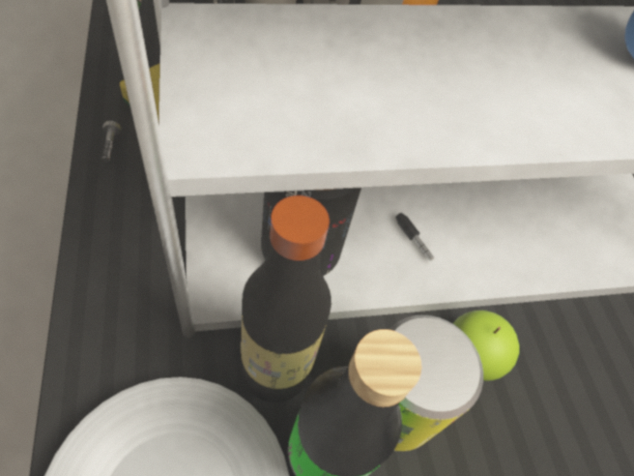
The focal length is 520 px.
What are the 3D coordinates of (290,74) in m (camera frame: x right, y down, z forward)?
(-0.018, -0.111, 0.352)

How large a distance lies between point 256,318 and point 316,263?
0.06m

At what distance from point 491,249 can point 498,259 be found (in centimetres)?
1.3

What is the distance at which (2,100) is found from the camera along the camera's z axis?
1.43 meters

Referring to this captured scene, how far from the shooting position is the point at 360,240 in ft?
1.74

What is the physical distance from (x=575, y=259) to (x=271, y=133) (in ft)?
1.26

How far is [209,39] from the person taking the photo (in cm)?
36.2

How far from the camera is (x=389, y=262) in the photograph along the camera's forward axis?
520 millimetres

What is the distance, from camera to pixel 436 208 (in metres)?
0.56

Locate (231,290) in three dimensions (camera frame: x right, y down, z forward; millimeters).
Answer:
(-79, 48, 482)

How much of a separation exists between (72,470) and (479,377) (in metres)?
0.30

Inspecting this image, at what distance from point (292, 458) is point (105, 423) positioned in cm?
15.0

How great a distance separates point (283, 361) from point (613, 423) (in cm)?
31.6

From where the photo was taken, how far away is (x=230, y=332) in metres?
0.48

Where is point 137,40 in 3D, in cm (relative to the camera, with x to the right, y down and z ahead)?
(-7.3, -8.1, 21.0)

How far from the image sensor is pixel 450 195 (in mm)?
576

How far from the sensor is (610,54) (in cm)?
40.7

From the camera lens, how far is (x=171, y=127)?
31.4 cm
